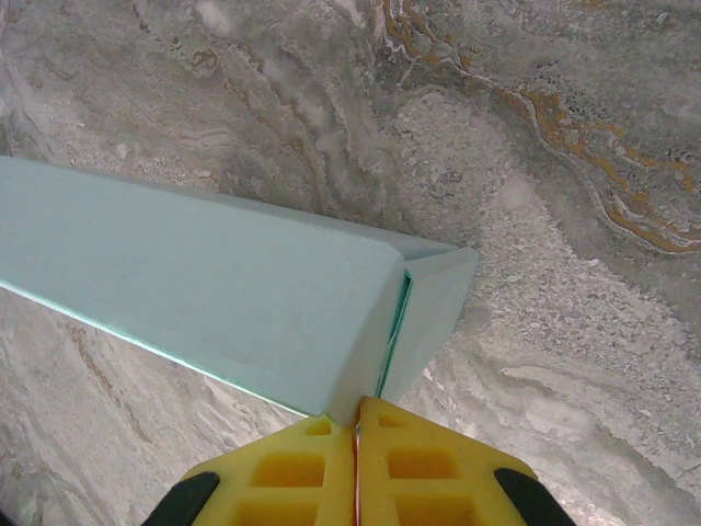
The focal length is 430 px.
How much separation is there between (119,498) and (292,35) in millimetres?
347

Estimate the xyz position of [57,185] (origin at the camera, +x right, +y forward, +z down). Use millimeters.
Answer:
(-94, 135, -25)

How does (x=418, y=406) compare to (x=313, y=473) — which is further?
(x=418, y=406)

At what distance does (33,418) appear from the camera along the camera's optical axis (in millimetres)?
381

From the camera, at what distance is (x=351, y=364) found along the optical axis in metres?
0.082

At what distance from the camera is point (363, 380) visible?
0.293 feet

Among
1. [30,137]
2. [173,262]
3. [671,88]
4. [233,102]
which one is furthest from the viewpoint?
[30,137]

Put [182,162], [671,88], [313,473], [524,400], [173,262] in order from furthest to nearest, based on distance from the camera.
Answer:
[182,162]
[524,400]
[671,88]
[173,262]
[313,473]

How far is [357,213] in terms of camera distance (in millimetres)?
210

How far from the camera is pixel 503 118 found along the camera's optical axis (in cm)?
17.5

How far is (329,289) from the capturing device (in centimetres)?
9.2

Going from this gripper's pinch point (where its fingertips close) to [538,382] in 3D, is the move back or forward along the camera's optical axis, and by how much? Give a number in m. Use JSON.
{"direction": "forward", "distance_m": 0.081}

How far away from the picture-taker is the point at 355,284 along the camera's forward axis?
9.1cm

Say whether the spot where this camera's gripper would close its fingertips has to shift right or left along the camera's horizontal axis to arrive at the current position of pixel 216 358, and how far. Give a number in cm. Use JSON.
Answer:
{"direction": "left", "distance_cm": 2.9}

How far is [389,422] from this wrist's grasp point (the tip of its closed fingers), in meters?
0.014

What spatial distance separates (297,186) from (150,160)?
122 millimetres

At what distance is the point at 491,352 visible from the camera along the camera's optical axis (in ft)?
0.600

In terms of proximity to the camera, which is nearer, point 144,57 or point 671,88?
point 671,88

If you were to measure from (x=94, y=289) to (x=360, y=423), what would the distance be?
0.073 m

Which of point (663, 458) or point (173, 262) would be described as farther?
point (663, 458)

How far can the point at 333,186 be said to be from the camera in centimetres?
21.6

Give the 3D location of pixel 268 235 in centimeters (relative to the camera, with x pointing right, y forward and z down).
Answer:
(-2.0, 10.5, -0.7)

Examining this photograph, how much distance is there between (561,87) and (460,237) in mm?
70

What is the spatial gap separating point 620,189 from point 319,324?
13.3 cm

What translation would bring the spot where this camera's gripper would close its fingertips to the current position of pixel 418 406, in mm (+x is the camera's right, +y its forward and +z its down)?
(30, 107, 32)

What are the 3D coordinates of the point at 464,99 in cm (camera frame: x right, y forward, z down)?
(4.8, 18.2, -7.0)

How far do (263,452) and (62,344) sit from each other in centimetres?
35.9
